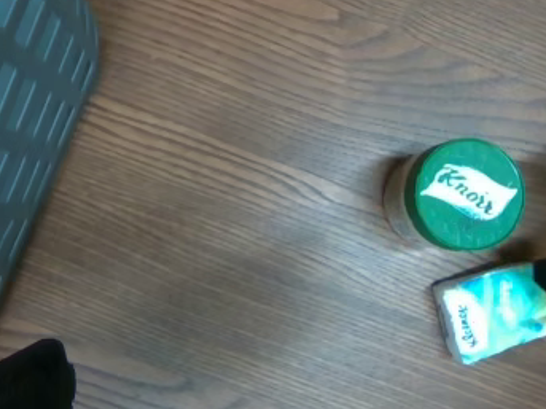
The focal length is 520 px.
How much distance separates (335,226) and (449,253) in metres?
0.087

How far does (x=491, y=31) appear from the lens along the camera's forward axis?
14.81 inches

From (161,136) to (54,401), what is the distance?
294 mm

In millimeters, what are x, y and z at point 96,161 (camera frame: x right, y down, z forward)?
(-122, -30, 373)

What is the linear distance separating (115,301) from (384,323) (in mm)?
188

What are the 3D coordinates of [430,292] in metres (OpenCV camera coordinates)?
(0.114, 0.064, 0.368)

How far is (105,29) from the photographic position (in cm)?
37.7

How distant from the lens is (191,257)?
1.213 ft

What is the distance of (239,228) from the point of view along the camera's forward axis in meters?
0.370

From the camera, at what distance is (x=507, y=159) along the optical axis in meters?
0.285

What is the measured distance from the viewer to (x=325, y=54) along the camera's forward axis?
375mm

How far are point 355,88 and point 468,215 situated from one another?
0.137m

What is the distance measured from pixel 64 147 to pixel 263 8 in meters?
0.168

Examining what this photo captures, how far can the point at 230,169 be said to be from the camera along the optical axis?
37.2 centimetres

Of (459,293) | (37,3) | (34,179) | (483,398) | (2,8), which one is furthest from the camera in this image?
(483,398)

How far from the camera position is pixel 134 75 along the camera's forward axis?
37.5 cm

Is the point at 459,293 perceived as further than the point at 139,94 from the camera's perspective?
No

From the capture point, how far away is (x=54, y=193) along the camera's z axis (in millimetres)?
372

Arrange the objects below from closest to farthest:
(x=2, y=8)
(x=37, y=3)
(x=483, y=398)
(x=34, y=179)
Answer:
1. (x=2, y=8)
2. (x=37, y=3)
3. (x=34, y=179)
4. (x=483, y=398)

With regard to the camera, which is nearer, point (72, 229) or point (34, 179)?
point (34, 179)

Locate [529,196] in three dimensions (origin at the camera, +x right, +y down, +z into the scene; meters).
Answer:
(0.192, -0.006, 0.370)

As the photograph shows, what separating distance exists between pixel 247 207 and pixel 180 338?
0.101m
